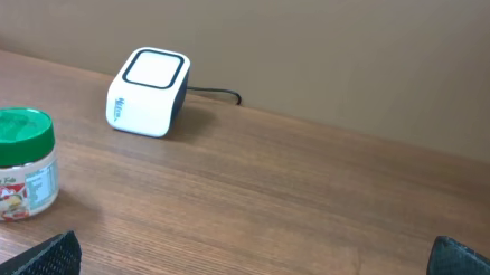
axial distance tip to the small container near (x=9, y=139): 188mm
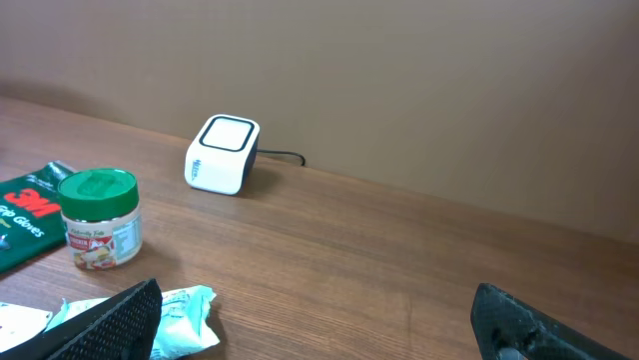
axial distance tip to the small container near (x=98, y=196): 188mm
